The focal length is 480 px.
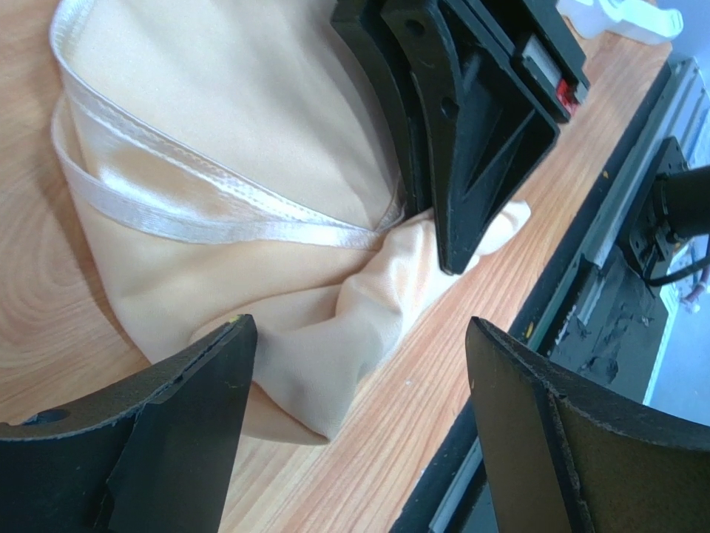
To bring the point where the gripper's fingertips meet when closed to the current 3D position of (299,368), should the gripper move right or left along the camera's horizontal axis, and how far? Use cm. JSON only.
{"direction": "left", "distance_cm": 2.2}

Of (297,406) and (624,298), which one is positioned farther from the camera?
(624,298)

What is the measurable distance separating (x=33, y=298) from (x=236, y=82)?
11.1cm

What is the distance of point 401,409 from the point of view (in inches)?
8.98

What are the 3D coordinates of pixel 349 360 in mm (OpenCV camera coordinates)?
(-2, 36, 185)

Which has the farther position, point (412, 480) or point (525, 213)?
point (525, 213)

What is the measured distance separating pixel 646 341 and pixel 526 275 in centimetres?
17.0

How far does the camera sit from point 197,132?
0.184m

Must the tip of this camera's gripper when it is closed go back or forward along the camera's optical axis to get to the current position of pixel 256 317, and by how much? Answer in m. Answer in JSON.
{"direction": "forward", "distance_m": 0.035}

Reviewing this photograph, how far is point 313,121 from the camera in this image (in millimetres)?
219

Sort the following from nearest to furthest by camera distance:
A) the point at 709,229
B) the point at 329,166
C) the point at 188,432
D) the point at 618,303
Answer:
the point at 188,432 → the point at 329,166 → the point at 618,303 → the point at 709,229

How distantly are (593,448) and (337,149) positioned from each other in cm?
18.2

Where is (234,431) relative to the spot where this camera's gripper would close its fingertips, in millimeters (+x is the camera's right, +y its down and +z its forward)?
(-33, 23, -24)

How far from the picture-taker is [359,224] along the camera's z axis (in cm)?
22.8

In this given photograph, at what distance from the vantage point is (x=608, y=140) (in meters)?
0.423

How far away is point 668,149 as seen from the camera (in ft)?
1.607

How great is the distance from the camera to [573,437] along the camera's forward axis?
0.243 feet

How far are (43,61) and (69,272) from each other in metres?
0.068

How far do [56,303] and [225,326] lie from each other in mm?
58

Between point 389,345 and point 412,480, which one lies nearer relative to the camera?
point 389,345

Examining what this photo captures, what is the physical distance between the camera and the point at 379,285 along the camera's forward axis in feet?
0.662

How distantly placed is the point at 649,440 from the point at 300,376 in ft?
0.424

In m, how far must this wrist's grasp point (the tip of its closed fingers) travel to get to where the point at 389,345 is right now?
0.054

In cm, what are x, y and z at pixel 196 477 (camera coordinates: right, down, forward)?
(-3.3, 4.3, 9.8)

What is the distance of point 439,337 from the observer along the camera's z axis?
251mm

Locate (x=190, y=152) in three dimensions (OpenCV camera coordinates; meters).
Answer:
(-0.061, -0.042, 0.179)

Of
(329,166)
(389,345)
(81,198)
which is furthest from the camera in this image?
(329,166)
